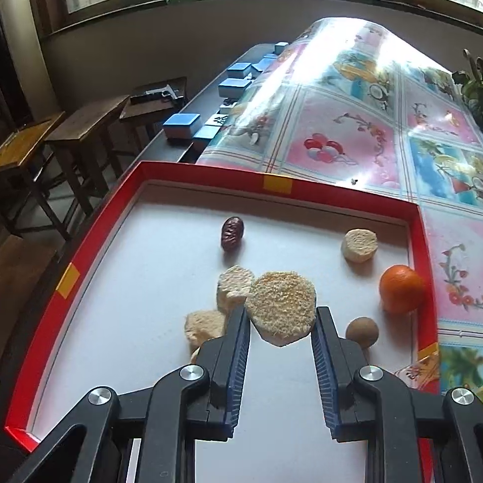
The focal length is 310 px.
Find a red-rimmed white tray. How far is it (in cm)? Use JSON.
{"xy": [332, 191], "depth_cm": 25.4}
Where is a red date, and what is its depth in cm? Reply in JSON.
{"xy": [232, 234], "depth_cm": 22.8}
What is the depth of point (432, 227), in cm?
26.9
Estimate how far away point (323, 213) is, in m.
0.27
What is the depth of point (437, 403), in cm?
6.8
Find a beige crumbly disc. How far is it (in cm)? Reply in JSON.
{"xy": [280, 315], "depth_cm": 10.4}
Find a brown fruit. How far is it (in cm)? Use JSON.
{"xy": [362, 332], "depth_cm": 18.1}
